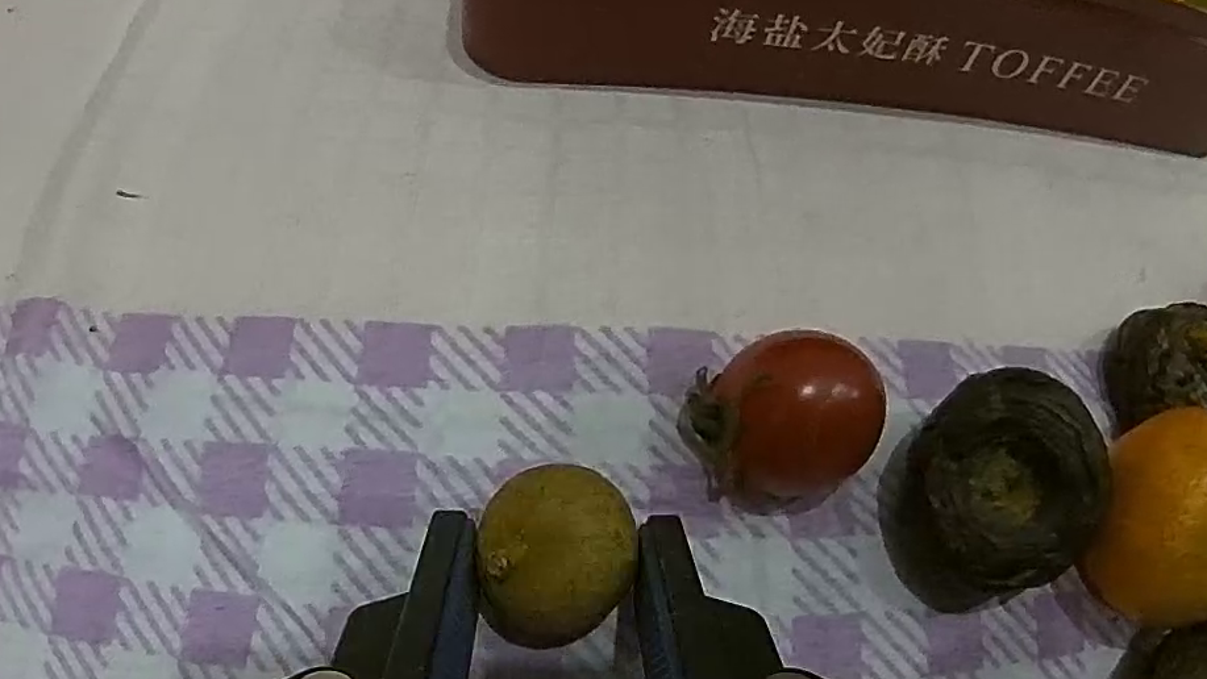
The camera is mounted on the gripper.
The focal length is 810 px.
What's the minimum gripper opening that fits around the small yellow-green round fruit at pixel x=558, y=529? In mm, please.
Looks like 22 mm.

how far is the small dark fruit at pixel x=1004, y=488 from the small yellow-green round fruit at pixel x=558, y=529 in real life
In mm, please.
Somewhere around 74 mm.

